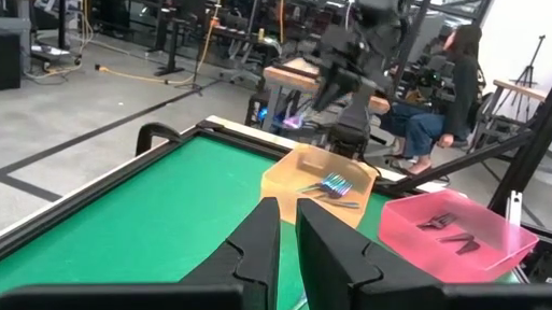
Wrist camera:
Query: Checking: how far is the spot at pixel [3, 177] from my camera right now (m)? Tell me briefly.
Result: Close to 1.81 meters.
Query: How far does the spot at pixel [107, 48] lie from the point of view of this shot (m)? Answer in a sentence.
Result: It's 4.95 meters away.
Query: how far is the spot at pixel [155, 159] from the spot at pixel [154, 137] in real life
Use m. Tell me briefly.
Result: approx 0.13 meters
